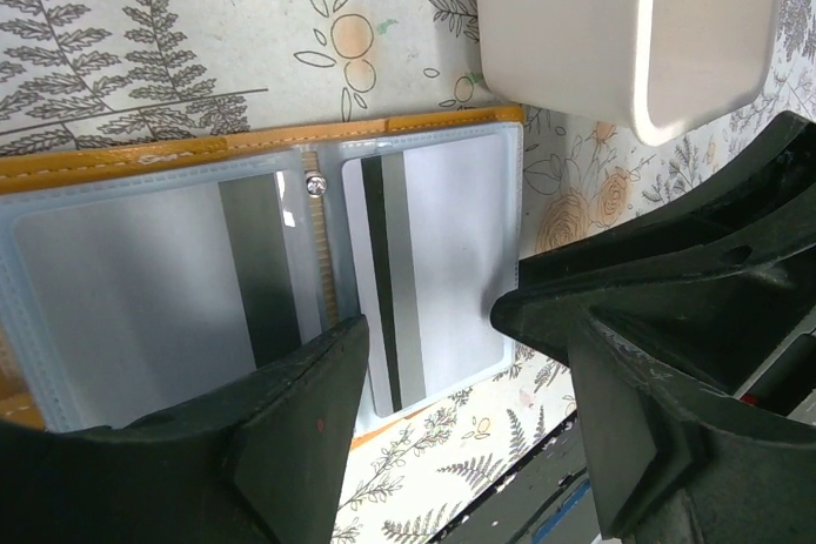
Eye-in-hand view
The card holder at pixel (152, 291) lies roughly 8 cm from the fingertips.
